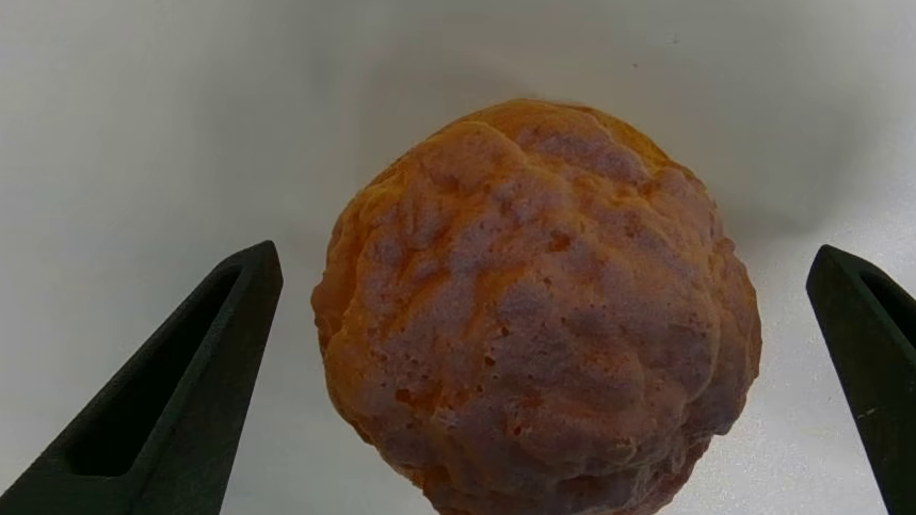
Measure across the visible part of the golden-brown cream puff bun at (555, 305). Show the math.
Real size ≈ 6.3 cm
Edge pixels: (392, 468), (692, 171)
Size in the image = sqrt((692 - 392)^2 + (468 - 171)^2) = 422 px
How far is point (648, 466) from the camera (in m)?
0.097
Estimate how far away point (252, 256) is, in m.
0.111
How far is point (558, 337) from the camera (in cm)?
8.5
